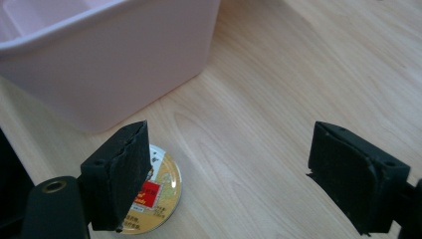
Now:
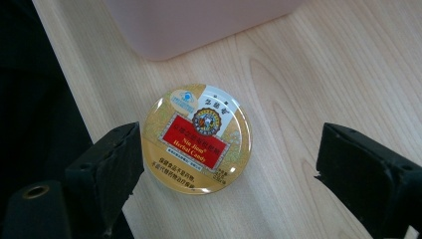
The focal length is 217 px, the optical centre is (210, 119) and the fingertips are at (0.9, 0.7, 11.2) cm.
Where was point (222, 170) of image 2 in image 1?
[160, 207]
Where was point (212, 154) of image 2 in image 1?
[150, 196]
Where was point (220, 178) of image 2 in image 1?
[159, 214]
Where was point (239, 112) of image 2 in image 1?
[166, 157]
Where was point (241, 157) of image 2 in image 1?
[174, 192]
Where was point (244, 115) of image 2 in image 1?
[171, 158]
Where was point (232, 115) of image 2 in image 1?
[161, 161]
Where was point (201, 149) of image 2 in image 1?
[141, 194]
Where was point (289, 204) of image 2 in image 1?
[229, 223]
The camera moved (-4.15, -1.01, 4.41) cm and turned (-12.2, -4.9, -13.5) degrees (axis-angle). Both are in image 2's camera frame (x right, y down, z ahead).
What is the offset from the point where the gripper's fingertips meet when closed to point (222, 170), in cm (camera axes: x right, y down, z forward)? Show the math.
Same point in image 1: (160, 207)
Lens distortion: small
Corrected for the turn = (160, 207) rotated by (12.2, 4.9, 13.5) degrees = (169, 145)
Disparity in x = 169 − 222 = -53 px
Pixels from centre = 169 − 210 = -41 px
Depth = (focal length × move right − pixels from centre × move ahead) ÷ disparity = (217 × (-4.15) − (-41) × 4.41) ÷ (-53) = (-900.55 − (-180.81)) ÷ (-53) = -719.74 ÷ (-53) = 13.6 cm
Right of the camera = (x − centre x) × depth ÷ focal length = (222 − 210) × 13.6 ÷ 217 = 0.8 cm
Down from the camera = (y − centre y) × depth ÷ focal length = (170 − 119) × 13.6 ÷ 217 = 3.2 cm
Offset = (right, down, depth) − fingertips = (0.8, 3.2, 13.6) − (0.9, 0.7, 11.2) = (-0.1, 2.5, 2.4) cm
Would the fingertips close on that exact spot? no
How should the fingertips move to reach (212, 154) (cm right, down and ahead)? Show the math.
Same point in image 1: (150, 196)
Lens distortion: small
Corrected for the turn = (150, 196) rotated by (12.2, 4.9, 13.5) degrees = (162, 134)
Disparity in x = 162 − 212 = -50 px
Pixels from centre = 162 − 210 = -48 px
Depth = (focal length × move right − pixels from centre × move ahead) ÷ disparity = (217 × (-4.15) − (-48) × 4.41) ÷ (-50) = (-900.55 − (-211.68)) ÷ (-50) = -688.87 ÷ (-50) = 13.8 cm
Right of the camera = (x − centre x) × depth ÷ focal length = (212 − 210) × 13.8 ÷ 217 = 0.1 cm
Down from the camera = (y − centre y) × depth ÷ focal length = (154 − 119) × 13.8 ÷ 217 = 2.2 cm
Offset = (right, down, depth) − fingertips = (0.1, 2.2, 13.8) − (0.9, 0.7, 11.2) = (-0.8, 1.5, 2.6) cm
Would the fingertips close on that exact spot? no
